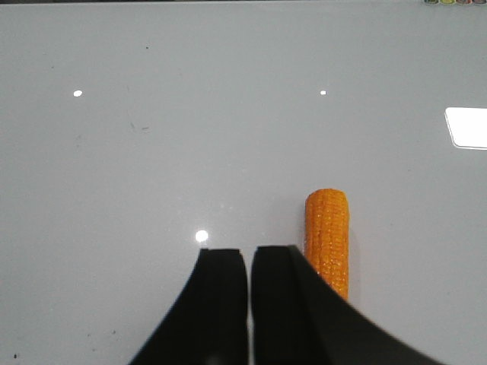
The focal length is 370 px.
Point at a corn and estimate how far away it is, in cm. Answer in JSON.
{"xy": [327, 205], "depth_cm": 36.6}
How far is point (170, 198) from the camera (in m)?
0.440
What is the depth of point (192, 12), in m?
0.737
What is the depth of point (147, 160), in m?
0.483
